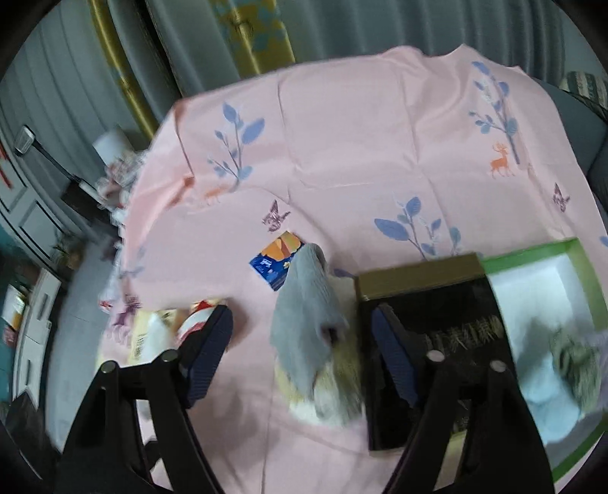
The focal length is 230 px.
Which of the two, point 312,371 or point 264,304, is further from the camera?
point 264,304

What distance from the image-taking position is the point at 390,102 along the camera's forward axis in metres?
0.36

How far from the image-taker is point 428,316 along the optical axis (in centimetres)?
15.0

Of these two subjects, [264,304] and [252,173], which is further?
[252,173]

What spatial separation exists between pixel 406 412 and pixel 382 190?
33.3cm

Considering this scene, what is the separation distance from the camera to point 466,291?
151mm

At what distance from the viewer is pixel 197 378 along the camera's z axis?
6.9 cm

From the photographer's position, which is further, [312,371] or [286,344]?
[286,344]

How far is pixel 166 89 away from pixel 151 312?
37.21 inches

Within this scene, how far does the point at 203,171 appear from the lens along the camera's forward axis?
517 millimetres

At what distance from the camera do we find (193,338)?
82mm

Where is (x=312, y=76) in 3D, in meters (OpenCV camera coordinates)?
(0.016, -0.349, 0.382)

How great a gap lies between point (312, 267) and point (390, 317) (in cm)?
9.0

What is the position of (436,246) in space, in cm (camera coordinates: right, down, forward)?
(17.9, -0.2, 28.3)

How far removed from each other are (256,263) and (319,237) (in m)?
0.10

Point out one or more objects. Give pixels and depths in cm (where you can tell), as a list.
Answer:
- black lid (437, 300): 15.5 cm
- green box (532, 255)
- grey cloth (304, 334): 17.7 cm

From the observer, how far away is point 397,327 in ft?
0.29

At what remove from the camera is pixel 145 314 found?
26.7 centimetres
